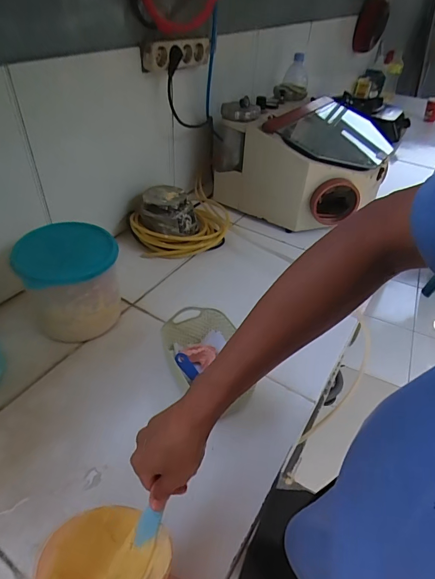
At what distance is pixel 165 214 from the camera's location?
84.9 centimetres

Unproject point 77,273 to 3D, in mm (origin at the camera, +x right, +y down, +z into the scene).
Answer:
(-219, -25, 575)

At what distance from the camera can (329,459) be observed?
4.291 feet

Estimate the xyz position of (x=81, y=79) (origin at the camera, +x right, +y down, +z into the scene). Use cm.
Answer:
(-29.0, -45.0, 78.5)

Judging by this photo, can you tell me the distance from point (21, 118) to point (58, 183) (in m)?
0.41

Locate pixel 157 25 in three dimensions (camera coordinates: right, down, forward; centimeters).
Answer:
(-11.7, -51.5, 71.3)

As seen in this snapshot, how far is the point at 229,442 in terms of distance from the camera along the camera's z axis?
53.3cm

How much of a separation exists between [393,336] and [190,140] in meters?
1.54

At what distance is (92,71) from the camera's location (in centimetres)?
76.1

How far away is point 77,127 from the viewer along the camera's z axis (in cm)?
89.0

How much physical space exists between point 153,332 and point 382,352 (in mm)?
1677

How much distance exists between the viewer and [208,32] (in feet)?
2.67

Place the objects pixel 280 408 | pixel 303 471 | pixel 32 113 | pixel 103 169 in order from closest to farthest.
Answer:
1. pixel 280 408
2. pixel 32 113
3. pixel 103 169
4. pixel 303 471

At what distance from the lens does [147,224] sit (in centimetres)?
85.7

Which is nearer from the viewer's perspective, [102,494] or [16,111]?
[102,494]

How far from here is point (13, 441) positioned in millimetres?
522

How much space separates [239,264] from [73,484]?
55.6 centimetres

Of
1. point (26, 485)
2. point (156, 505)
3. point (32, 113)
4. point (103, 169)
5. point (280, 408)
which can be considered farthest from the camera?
point (103, 169)

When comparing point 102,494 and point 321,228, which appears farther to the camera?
point 321,228

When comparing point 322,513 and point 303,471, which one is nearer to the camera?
point 322,513

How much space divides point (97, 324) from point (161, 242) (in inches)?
10.41

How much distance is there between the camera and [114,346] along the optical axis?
644 millimetres

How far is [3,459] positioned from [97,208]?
2.527 feet
